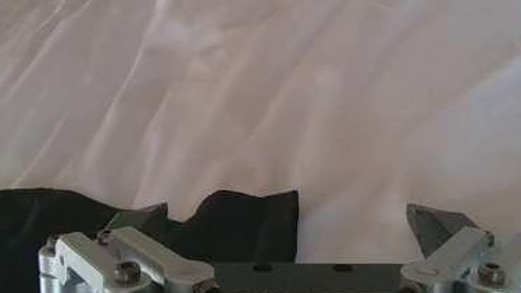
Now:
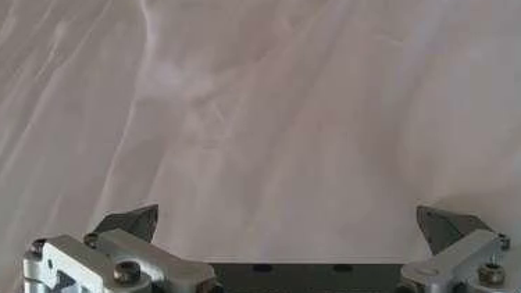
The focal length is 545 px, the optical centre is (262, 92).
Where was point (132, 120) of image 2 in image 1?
[139, 63]
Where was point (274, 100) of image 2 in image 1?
[278, 49]
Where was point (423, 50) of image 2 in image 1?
[412, 15]
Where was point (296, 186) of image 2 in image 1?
[294, 108]
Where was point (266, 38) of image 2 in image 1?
[274, 4]
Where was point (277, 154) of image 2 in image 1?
[278, 86]
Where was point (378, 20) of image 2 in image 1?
out of view
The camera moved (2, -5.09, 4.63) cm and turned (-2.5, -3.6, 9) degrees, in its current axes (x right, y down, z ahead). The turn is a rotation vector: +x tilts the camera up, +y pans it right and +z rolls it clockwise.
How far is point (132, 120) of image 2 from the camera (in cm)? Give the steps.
In image 1: (139, 63)
Lens distortion: small
Corrected for the turn = (139, 63) rotated by (2.5, 3.6, -9) degrees = (169, 56)
Disparity in y = 56 - 120 = -64 px
Pixels from centre = 56 - 92 = -36 px
Depth = (focal length × move down - pixels from centre × move ahead) / disparity = (545 × (-5.09) - (-36) × 4.63) / (-64) = (-2774.05 - (-166.68)) / (-64) = -2607.37 / (-64) = 40.7 cm
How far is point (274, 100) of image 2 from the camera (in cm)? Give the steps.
In image 1: (278, 49)
Lens distortion: small
Corrected for the turn = (278, 49) rotated by (2.5, 3.6, -9) degrees = (304, 20)
Disparity in y = 20 - 100 = -80 px
Pixels from centre = 20 - 92 = -72 px
Depth = (focal length × move down - pixels from centre × move ahead) / disparity = (545 × (-5.09) - (-72) × 4.63) / (-80) = (-2774.05 - (-333.36)) / (-80) = -2440.69 / (-80) = 30.5 cm
